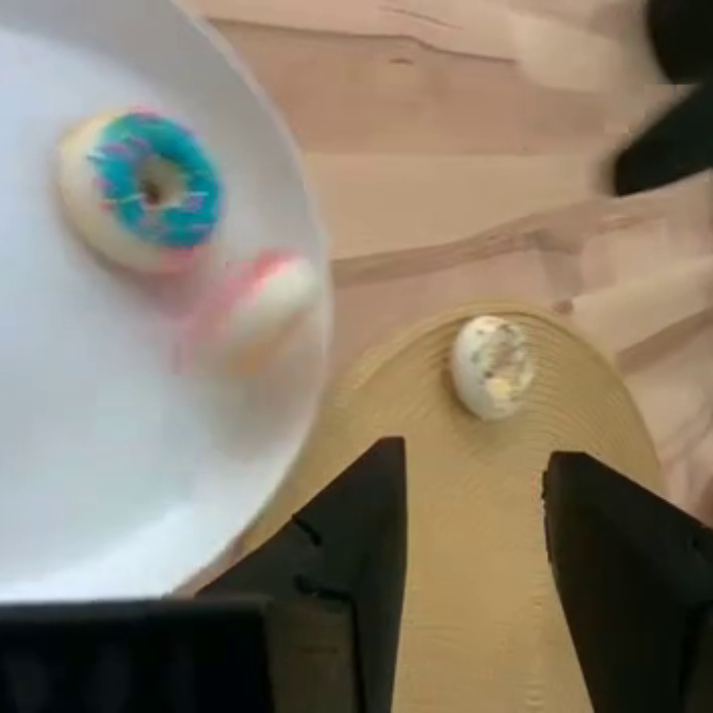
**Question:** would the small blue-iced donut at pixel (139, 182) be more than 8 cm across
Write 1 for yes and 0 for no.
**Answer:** 0

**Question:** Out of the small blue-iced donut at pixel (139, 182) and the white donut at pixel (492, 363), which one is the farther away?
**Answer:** Probably the white donut.

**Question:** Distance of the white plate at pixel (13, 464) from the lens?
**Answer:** The camera is 17.4 cm from the white plate at pixel (13, 464).

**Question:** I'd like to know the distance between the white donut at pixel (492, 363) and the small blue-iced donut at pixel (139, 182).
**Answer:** About 16.9 cm.

